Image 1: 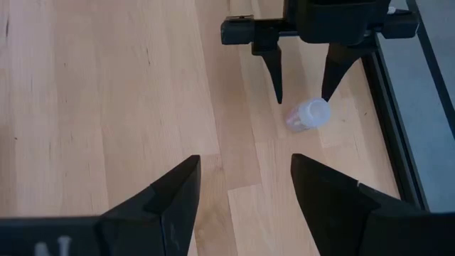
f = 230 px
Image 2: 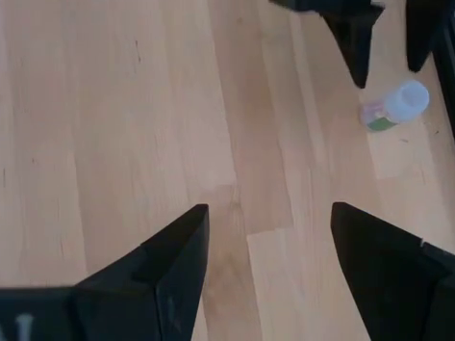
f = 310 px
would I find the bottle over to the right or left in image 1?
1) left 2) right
2
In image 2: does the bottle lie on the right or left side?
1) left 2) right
2
